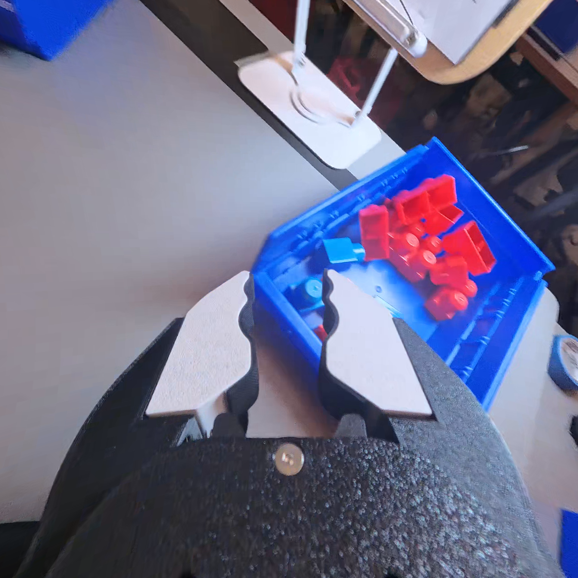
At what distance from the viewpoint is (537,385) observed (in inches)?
14.20

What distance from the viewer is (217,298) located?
104mm

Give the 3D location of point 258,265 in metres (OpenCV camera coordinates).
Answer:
(-0.027, -0.020, 0.213)

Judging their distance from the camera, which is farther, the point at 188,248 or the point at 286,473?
the point at 188,248

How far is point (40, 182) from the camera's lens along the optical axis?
0.804ft

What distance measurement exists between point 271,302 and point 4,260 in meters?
0.240

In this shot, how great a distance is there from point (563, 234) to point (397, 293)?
6.610 feet

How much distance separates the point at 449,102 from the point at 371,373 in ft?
9.708

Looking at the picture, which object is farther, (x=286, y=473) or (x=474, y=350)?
(x=474, y=350)

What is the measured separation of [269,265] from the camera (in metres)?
0.234

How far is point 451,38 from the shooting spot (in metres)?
0.241

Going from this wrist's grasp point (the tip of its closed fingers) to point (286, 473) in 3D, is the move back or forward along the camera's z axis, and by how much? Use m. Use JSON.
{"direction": "back", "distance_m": 0.095}

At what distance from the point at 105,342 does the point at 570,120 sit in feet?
6.158

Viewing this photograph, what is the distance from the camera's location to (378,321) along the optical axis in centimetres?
9.1

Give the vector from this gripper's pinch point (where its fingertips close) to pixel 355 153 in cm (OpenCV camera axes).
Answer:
(11.1, -21.8, 25.9)

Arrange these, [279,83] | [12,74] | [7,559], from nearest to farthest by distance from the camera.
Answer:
1. [7,559]
2. [12,74]
3. [279,83]

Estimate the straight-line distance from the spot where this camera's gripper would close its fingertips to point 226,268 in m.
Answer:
0.150

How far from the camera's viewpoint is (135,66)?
32.8cm

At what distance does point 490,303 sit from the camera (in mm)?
303

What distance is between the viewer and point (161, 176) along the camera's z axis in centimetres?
28.8

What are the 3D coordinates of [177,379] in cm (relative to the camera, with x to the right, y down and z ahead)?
(-3.2, 2.6, 7.0)

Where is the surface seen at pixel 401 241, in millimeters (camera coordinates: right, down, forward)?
(149, -63, 322)

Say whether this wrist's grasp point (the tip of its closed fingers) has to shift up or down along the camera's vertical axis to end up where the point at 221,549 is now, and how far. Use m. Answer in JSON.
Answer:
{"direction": "down", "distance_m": 0.050}

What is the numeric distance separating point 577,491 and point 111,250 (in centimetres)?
70.9

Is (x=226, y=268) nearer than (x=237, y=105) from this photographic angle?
Yes

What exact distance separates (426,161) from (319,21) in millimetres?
2312

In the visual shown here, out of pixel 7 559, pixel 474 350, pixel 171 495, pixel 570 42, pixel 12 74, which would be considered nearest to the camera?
pixel 171 495
